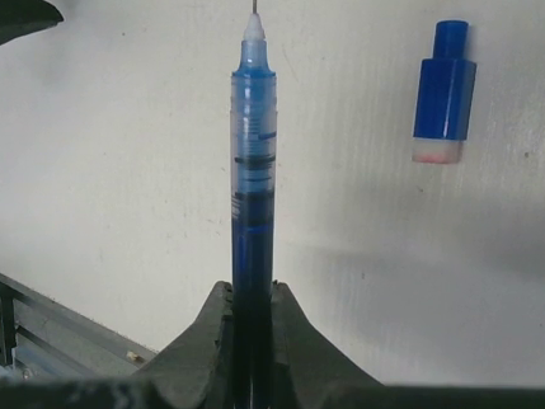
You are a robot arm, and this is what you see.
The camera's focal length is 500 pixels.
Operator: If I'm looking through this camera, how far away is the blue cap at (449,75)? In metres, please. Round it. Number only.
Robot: 0.14
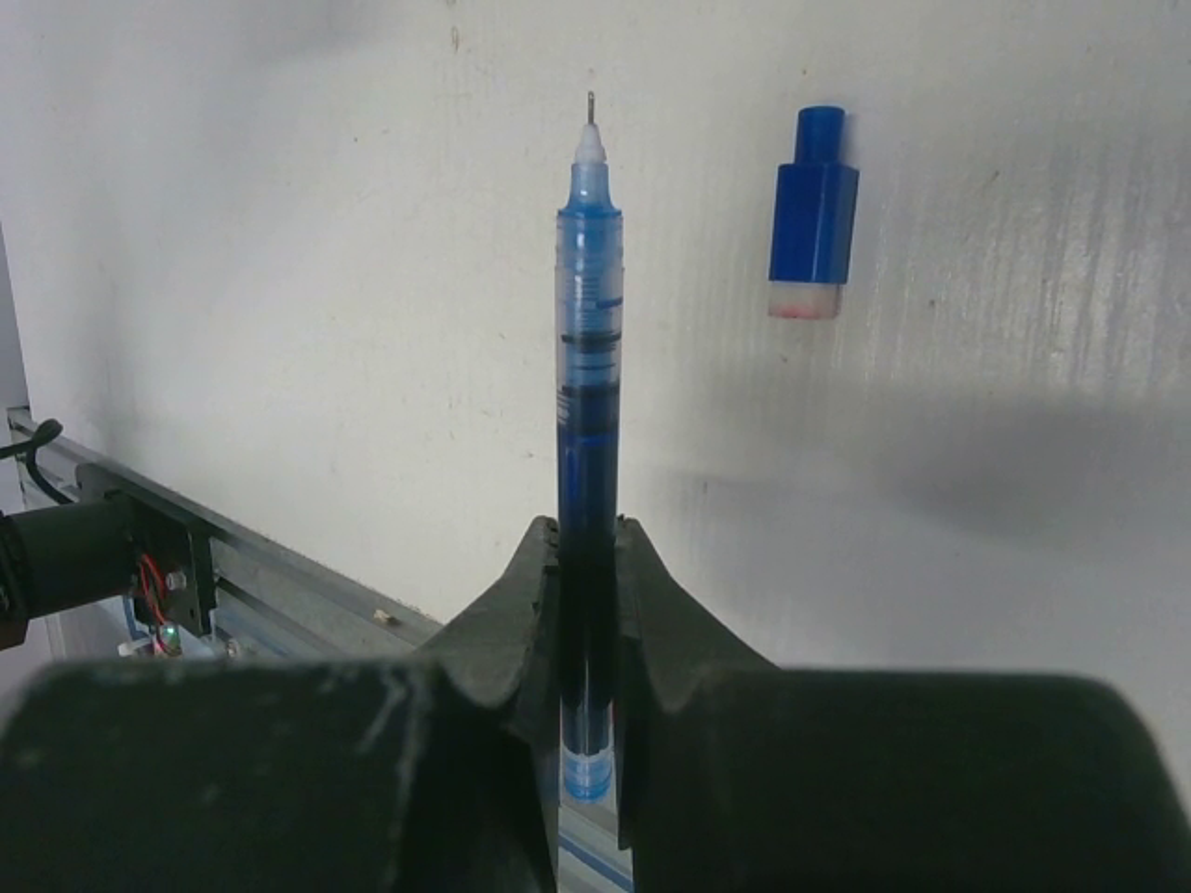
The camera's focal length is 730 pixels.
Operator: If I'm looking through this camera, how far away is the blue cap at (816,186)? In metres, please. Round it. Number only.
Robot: 0.14
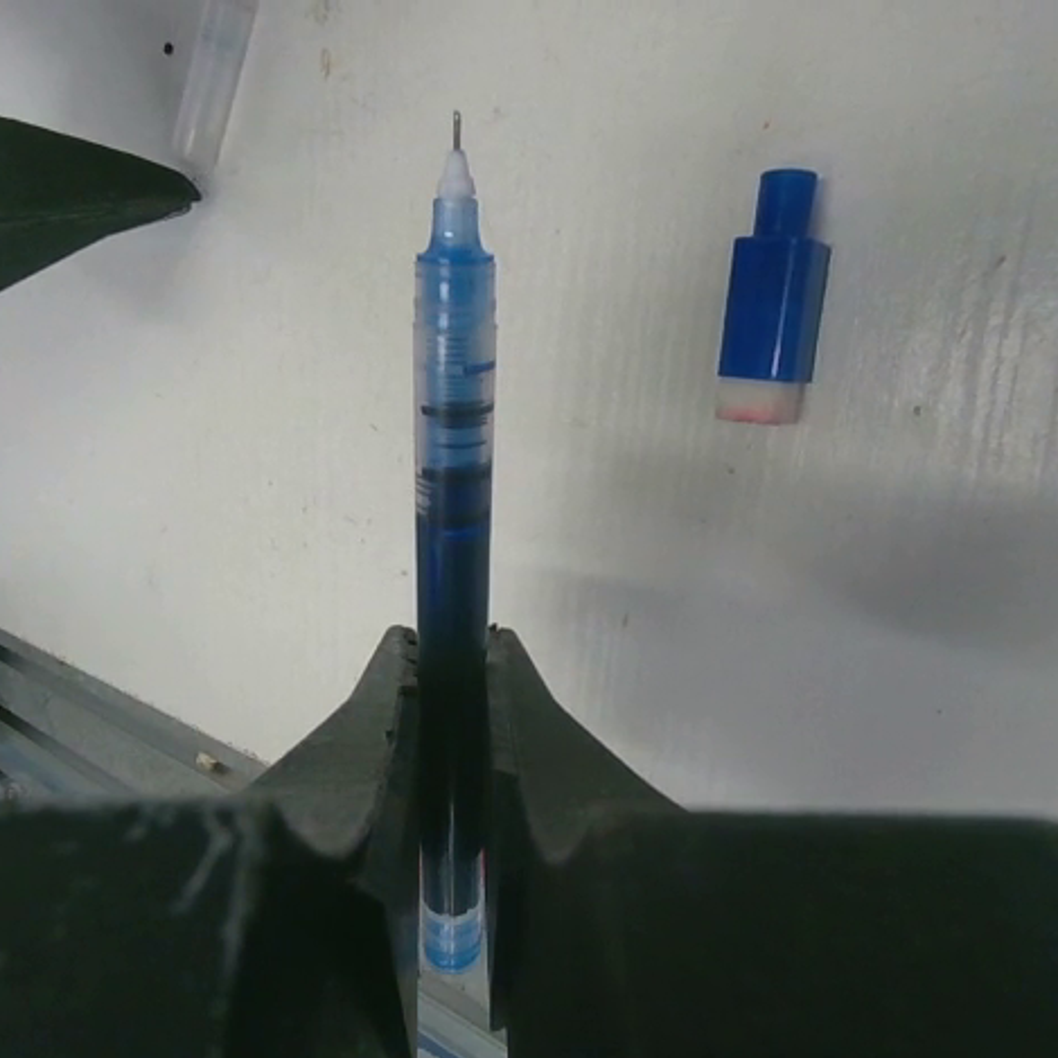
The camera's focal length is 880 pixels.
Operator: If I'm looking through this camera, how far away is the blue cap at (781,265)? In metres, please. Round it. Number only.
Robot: 0.14
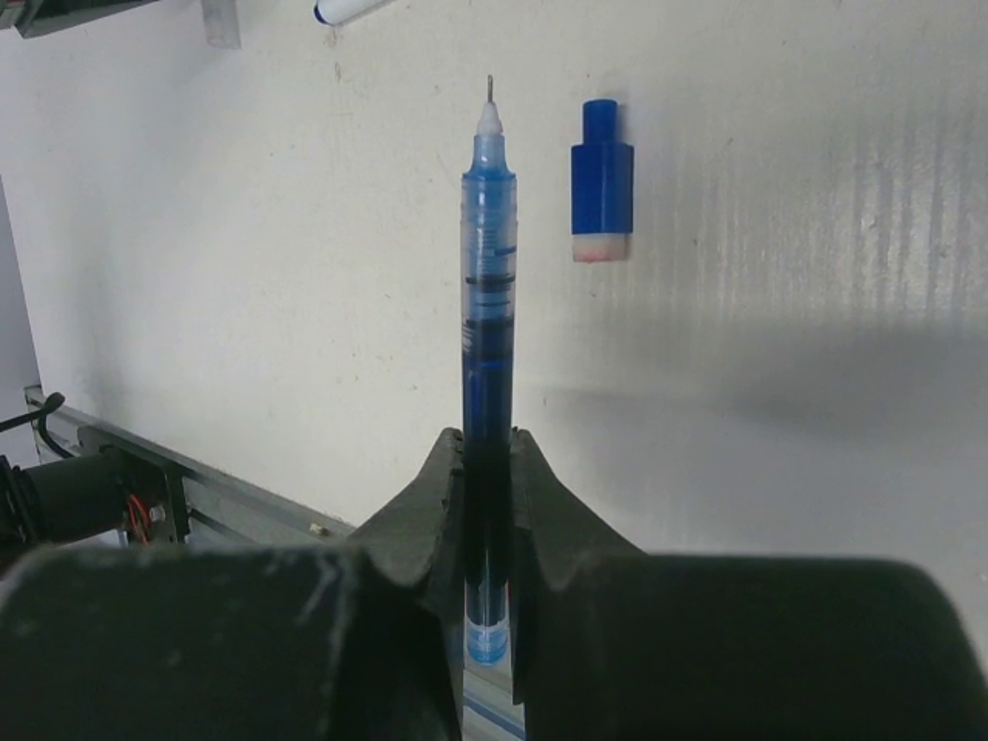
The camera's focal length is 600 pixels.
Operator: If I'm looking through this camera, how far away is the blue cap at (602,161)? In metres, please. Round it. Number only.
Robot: 0.15
